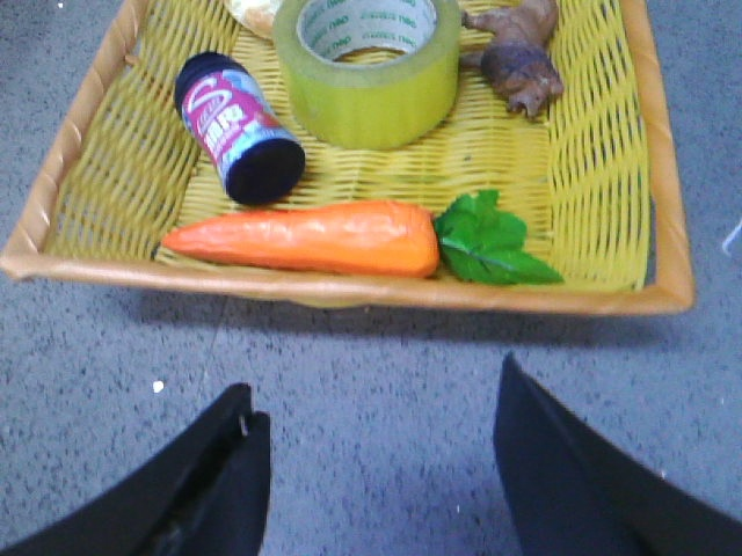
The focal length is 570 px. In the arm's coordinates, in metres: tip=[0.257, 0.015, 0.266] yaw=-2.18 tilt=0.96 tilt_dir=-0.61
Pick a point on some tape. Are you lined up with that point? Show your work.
Tape: pixel (383, 104)
Where the gripper would land if lowered vertically: (385, 547)
Error right in the picture ≈ 0.005 m
Error up in the picture ≈ 0.215 m
Picture right, in the arm's axes = (cos(yaw), sin(yaw)) = (cos(-2.18), sin(-2.18)) = (-0.572, -0.820)
Picture up, in the arm's axes = (-sin(yaw), cos(yaw)) = (0.820, -0.572)
Move = error right × picture right + error up × picture up = 0.005 × (-0.572, -0.820) + 0.215 × (0.820, -0.572) = (0.173, -0.127) m
New position = tip + move = (0.257, 0.015) + (0.173, -0.127) = (0.430, -0.112) m
Distance to move = √(0.173² + (-0.127)²) = 0.215 m
Lined up (within 0.02 m)? 0.215 ≥ 0.02, so no
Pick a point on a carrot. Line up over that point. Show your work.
Carrot: pixel (356, 236)
Where the gripper would land if lowered vertically: (385, 547)
Error right in the picture ≈ -0.010 m
Error up in the picture ≈ 0.126 m
Picture right, in the arm's axes = (cos(yaw), sin(yaw)) = (cos(-2.18), sin(-2.18)) = (-0.572, -0.820)
Picture up, in the arm's axes = (-sin(yaw), cos(yaw)) = (0.820, -0.572)
Move = error right × picture right + error up × picture up = -0.010 × (-0.572, -0.820) + 0.126 × (0.820, -0.572) = (0.109, -0.064) m
New position = tip + move = (0.257, 0.015) + (0.109, -0.064) = (0.366, -0.049) m
Distance to move = √(0.109² + (-0.064)²) = 0.126 m
Lined up before the move (within 0.02 m)? 0.126 ≥ 0.02, so no
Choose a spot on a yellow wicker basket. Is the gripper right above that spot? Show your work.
Yellow wicker basket: pixel (586, 173)
Where the gripper would land if lowered vertically: (385, 547)
Error right in the picture ≈ 0.113 m
Error up in the picture ≈ 0.175 m
Picture right, in the arm's axes = (cos(yaw), sin(yaw)) = (cos(-2.18), sin(-2.18)) = (-0.572, -0.820)
Picture up, in the arm's axes = (-sin(yaw), cos(yaw)) = (0.820, -0.572)
Move = error right × picture right + error up × picture up = 0.113 × (-0.572, -0.820) + 0.175 × (0.820, -0.572) = (0.079, -0.193) m
New position = tip + move = (0.257, 0.015) + (0.079, -0.193) = (0.336, -0.178) m
Distance to move = √(0.079² + (-0.193)²) = 0.209 m
Lined up (within 0.02 m)? 0.209 ≥ 0.02, so no
